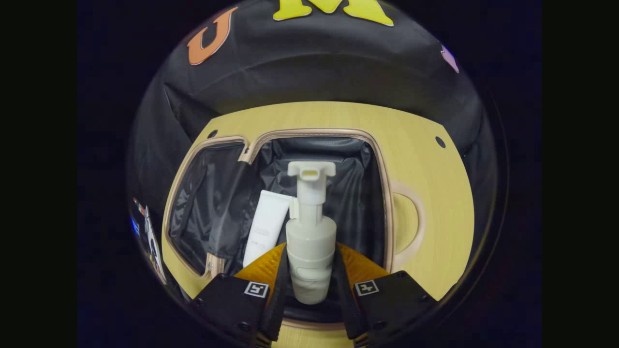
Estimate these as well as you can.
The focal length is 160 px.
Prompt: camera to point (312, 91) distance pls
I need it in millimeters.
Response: I'd estimate 479 millimeters.

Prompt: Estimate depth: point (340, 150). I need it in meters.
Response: About 0.278 meters from the camera.

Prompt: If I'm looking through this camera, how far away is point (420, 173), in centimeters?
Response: That's 27.9 centimeters.

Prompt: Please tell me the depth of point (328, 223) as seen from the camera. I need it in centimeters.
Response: The depth is 10.7 centimeters.

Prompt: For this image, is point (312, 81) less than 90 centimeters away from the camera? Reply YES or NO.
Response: YES.

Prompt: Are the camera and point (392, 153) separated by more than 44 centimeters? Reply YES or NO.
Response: NO.

